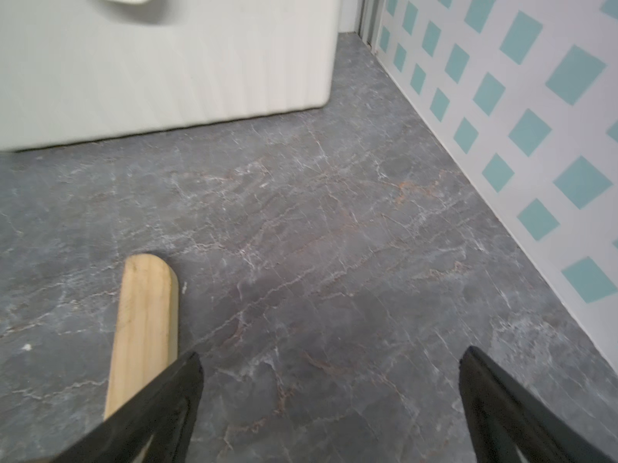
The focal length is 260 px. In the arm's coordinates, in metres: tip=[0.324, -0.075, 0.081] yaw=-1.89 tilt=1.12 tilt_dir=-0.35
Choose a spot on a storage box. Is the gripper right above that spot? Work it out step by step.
Storage box: pixel (142, 71)
Going straight down, the gripper lands at: (319, 397)
Gap right in the picture: about -0.153 m
Gap up in the picture: about 0.199 m
Picture right, in the arm's axes = (cos(yaw), sin(yaw)) = (cos(-1.89), sin(-1.89)) = (-0.314, -0.949)
Picture up, in the arm's axes = (-sin(yaw), cos(yaw)) = (0.949, -0.314)
Move = gap right * picture right + gap up * picture up = -0.153 * (-0.314, -0.949) + 0.199 * (0.949, -0.314) = (0.237, 0.083) m
Goal = tip + move = (0.324, -0.075) + (0.237, 0.083) = (0.561, 0.008) m
Length of the move = sqrt(0.237^2 + 0.083^2) = 0.251 m
Lined up (within 0.02 m)? 0.251 >= 0.02, so no
